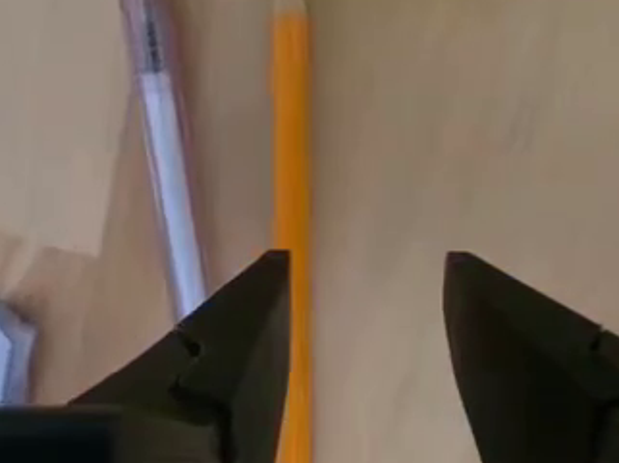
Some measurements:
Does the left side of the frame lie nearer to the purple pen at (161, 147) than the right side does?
yes
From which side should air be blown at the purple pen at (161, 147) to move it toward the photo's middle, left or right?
left
